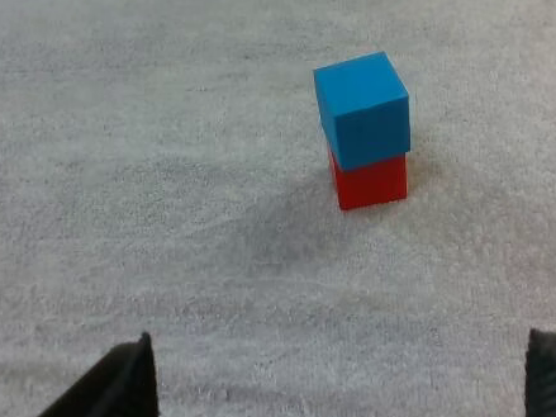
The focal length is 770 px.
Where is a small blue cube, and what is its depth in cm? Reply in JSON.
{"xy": [360, 91], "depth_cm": 38.8}
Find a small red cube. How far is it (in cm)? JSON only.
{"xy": [380, 181], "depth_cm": 42.4}
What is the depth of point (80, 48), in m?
0.589
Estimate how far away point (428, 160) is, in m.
0.456
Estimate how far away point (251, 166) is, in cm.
47.2
